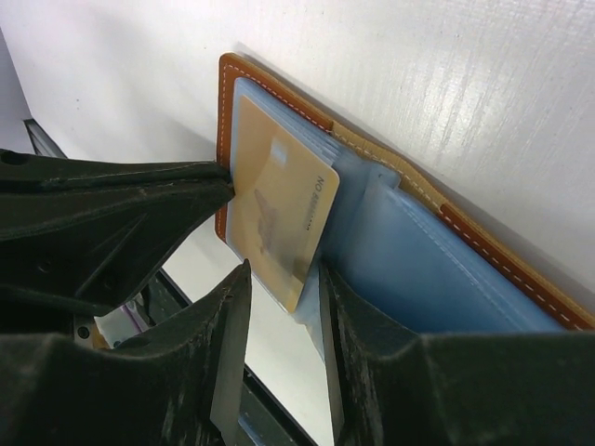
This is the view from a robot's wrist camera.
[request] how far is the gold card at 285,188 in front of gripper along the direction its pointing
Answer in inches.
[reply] 0.7 inches
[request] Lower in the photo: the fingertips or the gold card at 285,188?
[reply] the fingertips
